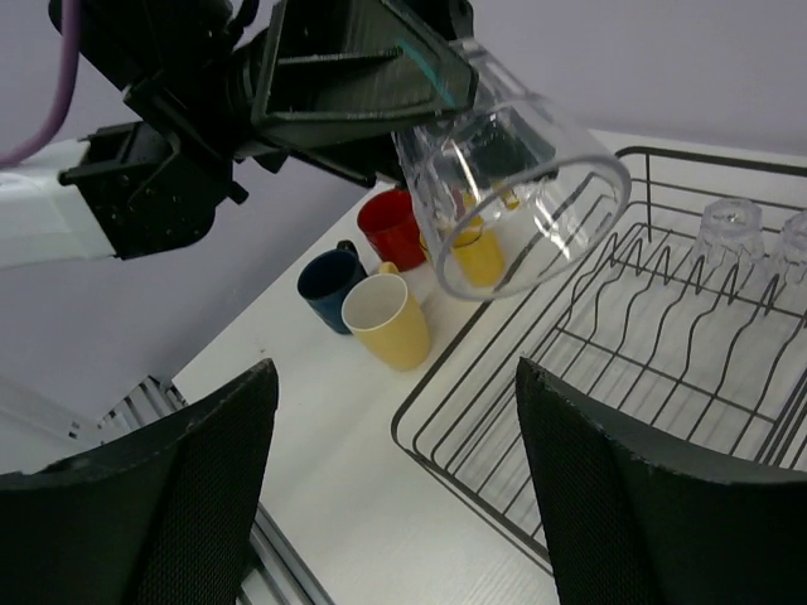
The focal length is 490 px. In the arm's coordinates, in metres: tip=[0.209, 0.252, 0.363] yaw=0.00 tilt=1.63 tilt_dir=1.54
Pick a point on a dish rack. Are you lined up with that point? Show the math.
Dish rack: at (694, 347)
Going straight down, the gripper lands: below the picture
Gap right in the picture ≈ 0.174 m
Gap up in the picture ≈ 0.207 m
Picture right, in the arm's axes = (cos(yaw), sin(yaw)) = (cos(0.00), sin(0.00)) = (1.000, 0.000)
Picture up, in the arm's axes = (-sin(yaw), cos(yaw)) = (0.000, 1.000)
Move = gap right × picture right + gap up × picture up = 0.174 × (1.000, 0.000) + 0.207 × (0.000, 1.000) = (0.174, 0.207) m
Goal = tip + move = (0.209, 0.252) + (0.174, 0.207) = (0.383, 0.459) m
Length of the move = √(0.174² + 0.207²) = 0.270 m
Lined up (within 0.02 m)? 0.270 ≥ 0.02, so no
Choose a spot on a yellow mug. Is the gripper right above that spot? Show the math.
Yellow mug: at (387, 328)
Going straight down, the gripper lands: below the picture
Gap right in the picture ≈ -0.110 m
Gap up in the picture ≈ 0.258 m
Picture right, in the arm's axes = (cos(yaw), sin(yaw)) = (cos(0.00), sin(0.00)) = (1.000, 0.000)
Picture up, in the arm's axes = (-sin(yaw), cos(yaw)) = (0.000, 1.000)
Move = gap right × picture right + gap up × picture up = -0.110 × (1.000, 0.000) + 0.258 × (0.000, 1.000) = (-0.110, 0.258) m
Goal = tip + move = (0.209, 0.252) + (-0.110, 0.258) = (0.099, 0.510) m
Length of the move = √((-0.110)² + 0.258²) = 0.280 m
Lined up (within 0.02 m)? 0.280 ≥ 0.02, so no
